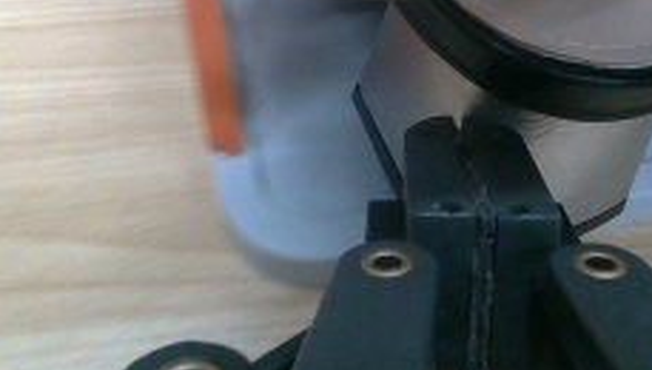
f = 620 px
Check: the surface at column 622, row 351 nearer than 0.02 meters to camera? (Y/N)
N.
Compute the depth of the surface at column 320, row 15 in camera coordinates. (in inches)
It's about 6.7 inches away.
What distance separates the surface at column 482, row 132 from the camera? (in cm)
9.7 centimeters.
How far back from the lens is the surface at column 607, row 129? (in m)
It's about 0.093 meters away.
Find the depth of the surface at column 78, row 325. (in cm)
Roughly 13.1 centimeters.
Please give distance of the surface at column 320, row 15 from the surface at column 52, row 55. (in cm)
About 7.0 centimeters.
